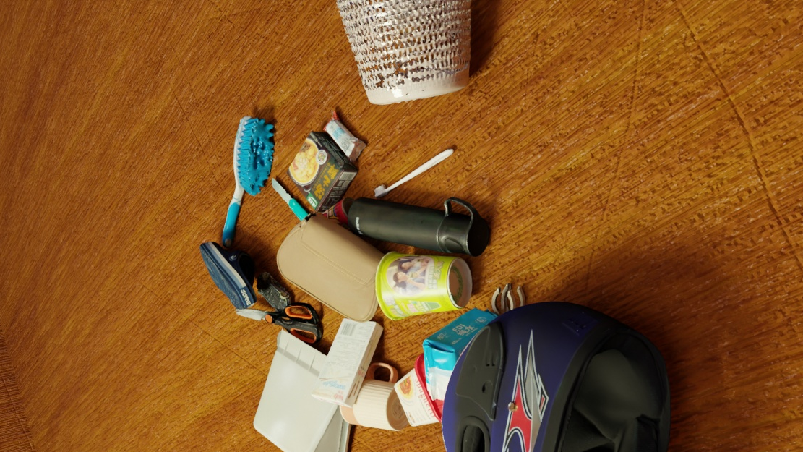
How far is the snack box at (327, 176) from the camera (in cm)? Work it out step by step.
Edge pixels: (300, 147), (342, 197)
True span parallel to the image plane ≈ 12.2 cm
Span in the image = √((342 − 300)² + (197 − 147)²) = 65 px
Focal length ≈ 660 px
Distance from the camera = focal length × true span ÷ span in the image = 660 × 12.2 ÷ 65 = 123.9 cm
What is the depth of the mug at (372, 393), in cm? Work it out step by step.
Edge pixels: (339, 409), (403, 409)
True span parallel to the image plane ≈ 11.2 cm
Span in the image = 403 − 339 = 64 px
Distance from the camera = focal length × true span ÷ span in the image = 660 × 11.2 ÷ 64 = 115.5 cm
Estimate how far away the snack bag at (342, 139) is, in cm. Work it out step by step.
Edge pixels: (328, 121), (360, 154)
True span parallel to the image plane ≈ 8.2 cm
Span in the image = √((360 − 328)² + (154 − 121)²) = 46 px
Distance from the camera = focal length × true span ÷ span in the image = 660 × 8.2 ÷ 46 = 117.7 cm
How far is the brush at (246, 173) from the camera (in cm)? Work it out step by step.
Edge pixels: (245, 116), (228, 247)
True span parallel to the image plane ≈ 27.9 cm
Span in the image = √((245 − 228)² + (247 − 116)²) = 132 px
Distance from the camera = focal length × true span ÷ span in the image = 660 × 27.9 ÷ 132 = 139.5 cm
